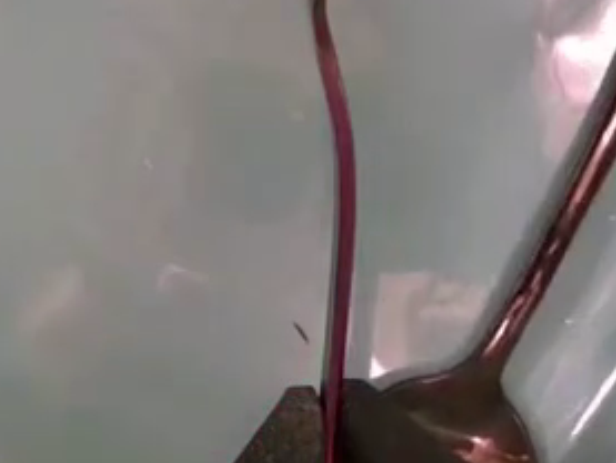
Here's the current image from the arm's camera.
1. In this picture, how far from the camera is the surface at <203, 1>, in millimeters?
130 mm from the camera.
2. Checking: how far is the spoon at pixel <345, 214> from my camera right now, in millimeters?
Roughly 137 mm from the viewpoint.
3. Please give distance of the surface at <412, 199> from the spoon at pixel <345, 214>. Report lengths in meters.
My estimate is 0.013 m.
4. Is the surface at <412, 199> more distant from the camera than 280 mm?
nope
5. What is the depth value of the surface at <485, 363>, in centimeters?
I'd say 14.0 cm.
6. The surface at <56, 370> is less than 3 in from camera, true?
nope
